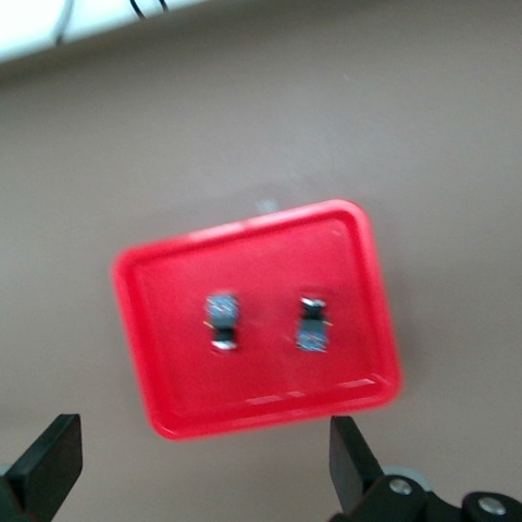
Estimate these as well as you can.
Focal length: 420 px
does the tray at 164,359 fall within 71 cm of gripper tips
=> yes
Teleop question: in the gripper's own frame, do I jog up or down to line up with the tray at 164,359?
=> down
